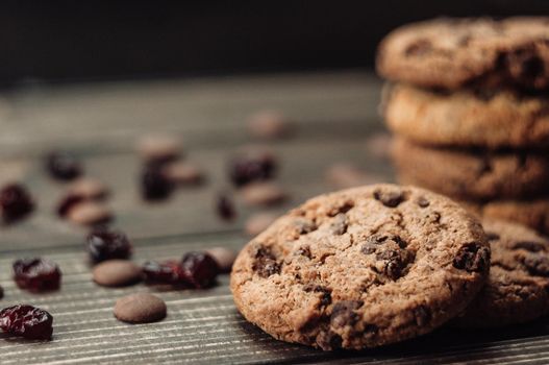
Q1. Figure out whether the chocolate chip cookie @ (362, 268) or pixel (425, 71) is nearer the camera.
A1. The chocolate chip cookie @ (362, 268)

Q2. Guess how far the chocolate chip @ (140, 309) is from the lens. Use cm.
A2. 28.4 cm

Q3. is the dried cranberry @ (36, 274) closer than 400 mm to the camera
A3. Yes

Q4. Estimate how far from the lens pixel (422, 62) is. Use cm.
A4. 32.6 cm

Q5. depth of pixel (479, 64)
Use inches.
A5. 12.4 in

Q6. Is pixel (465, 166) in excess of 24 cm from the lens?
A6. Yes

